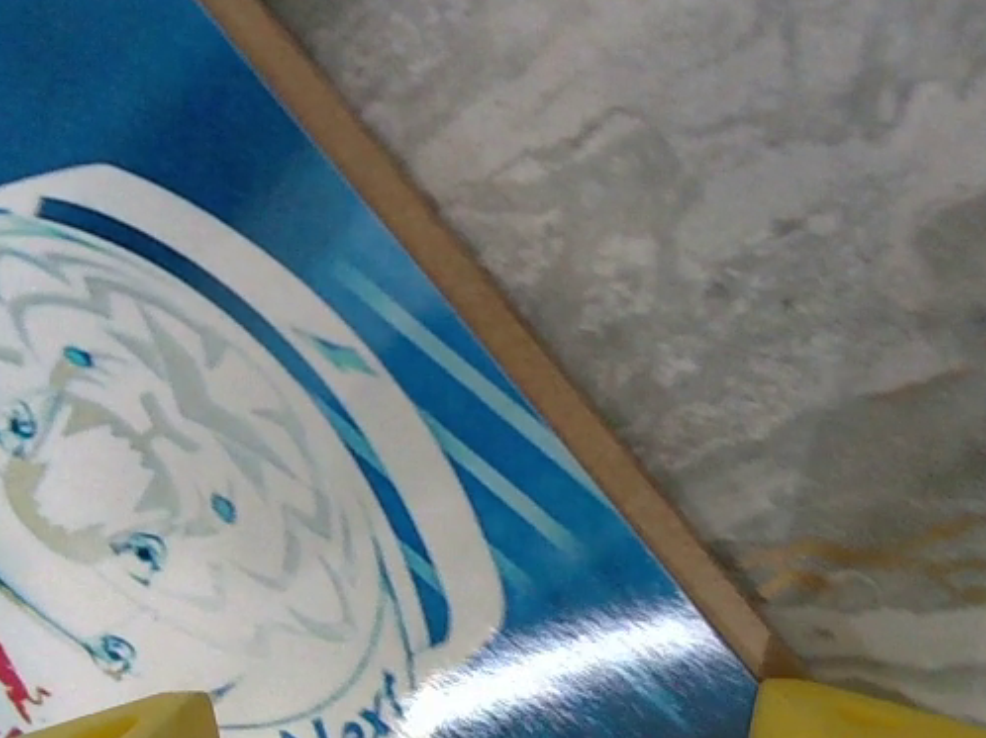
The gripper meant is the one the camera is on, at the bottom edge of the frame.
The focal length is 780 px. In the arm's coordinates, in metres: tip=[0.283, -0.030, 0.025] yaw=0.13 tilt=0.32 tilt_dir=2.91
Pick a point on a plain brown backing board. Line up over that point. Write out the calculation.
Plain brown backing board: at (775, 661)
Going straight down, the gripper lands at: (509, 665)
Error right in the picture ≈ 0.033 m
Error up in the picture ≈ 0.006 m
Picture right, in the arm's axes = (cos(yaw), sin(yaw)) = (cos(0.13), sin(0.13)) = (0.992, 0.130)
Picture up, in the arm's axes = (-sin(yaw), cos(yaw)) = (-0.130, 0.992)
Move = error right * picture right + error up * picture up = 0.033 * (0.992, 0.130) + 0.006 * (-0.130, 0.992) = (0.032, 0.010) m
Goal = tip + move = (0.283, -0.030) + (0.032, 0.010) = (0.315, -0.020) m
Length of the move = sqrt(0.032^2 + 0.010^2) = 0.034 m
Lined up before the move (within 0.02 m)? 0.034 >= 0.02, so no
